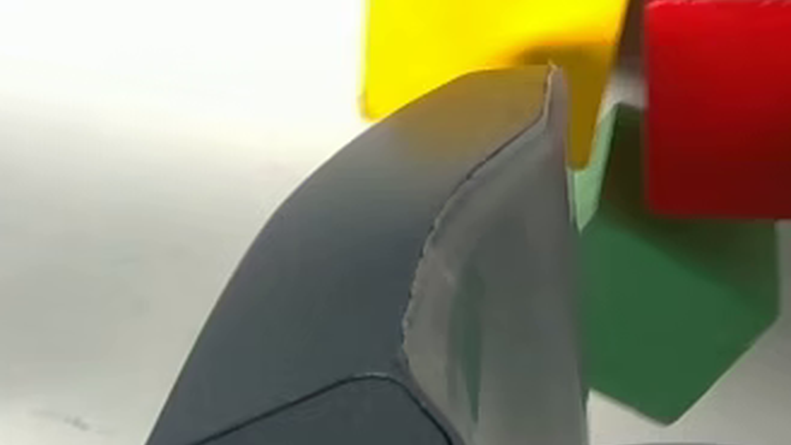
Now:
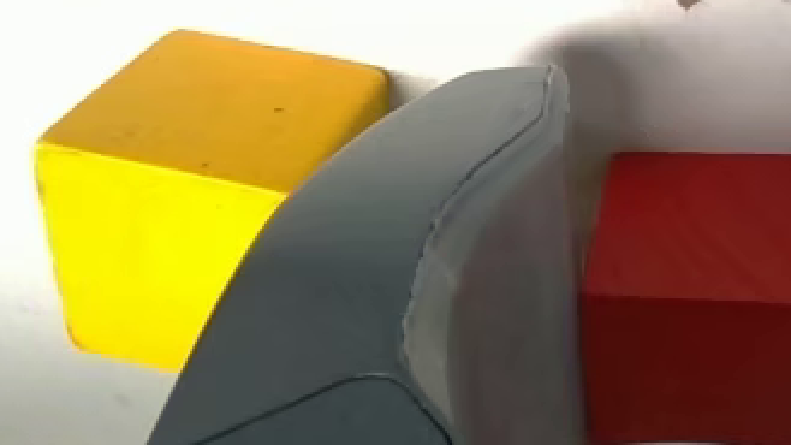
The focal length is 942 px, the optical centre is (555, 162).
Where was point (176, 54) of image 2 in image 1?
out of view
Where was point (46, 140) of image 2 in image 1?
out of view
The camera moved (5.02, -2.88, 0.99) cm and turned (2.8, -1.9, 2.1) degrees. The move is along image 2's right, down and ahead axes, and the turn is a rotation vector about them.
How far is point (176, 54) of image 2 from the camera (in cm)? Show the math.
Same point in image 1: out of view, so can't triangulate
Depth ~ 15.5 cm
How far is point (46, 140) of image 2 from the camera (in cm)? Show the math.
Same point in image 1: out of view, so can't triangulate
Depth ~ 13.1 cm
